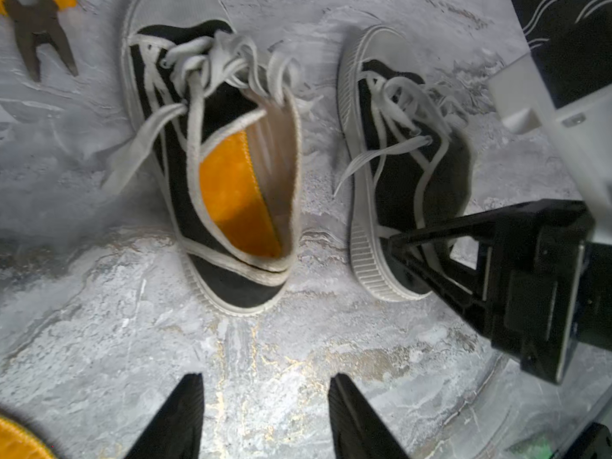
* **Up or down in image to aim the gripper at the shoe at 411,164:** Up.
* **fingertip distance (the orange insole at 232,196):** 0.133 m.
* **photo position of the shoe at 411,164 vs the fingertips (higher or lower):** Higher.
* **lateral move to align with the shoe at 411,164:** Right by 0.129 m.
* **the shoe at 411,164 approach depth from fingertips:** 0.194 m.
